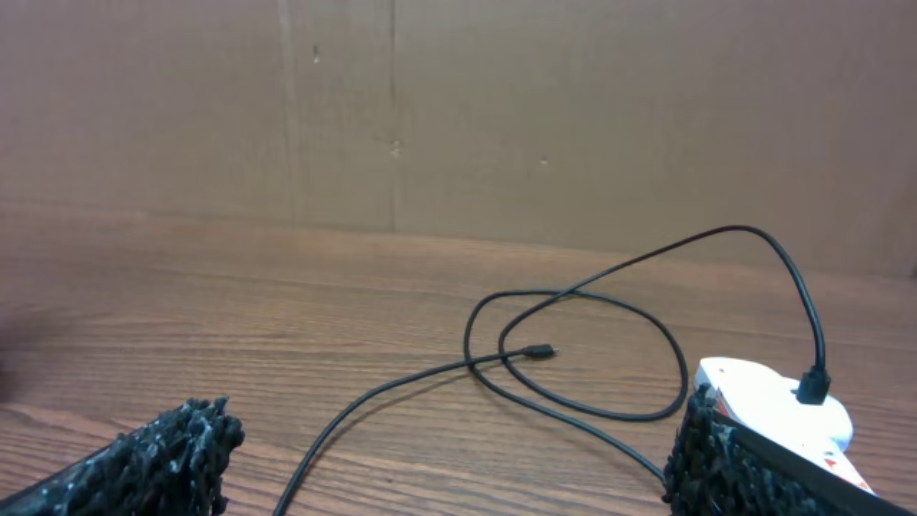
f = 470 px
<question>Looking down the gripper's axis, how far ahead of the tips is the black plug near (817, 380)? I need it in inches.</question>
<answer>5.8 inches</answer>
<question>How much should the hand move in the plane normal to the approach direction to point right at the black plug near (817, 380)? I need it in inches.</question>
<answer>8.5 inches to the right, then 4.3 inches down</answer>
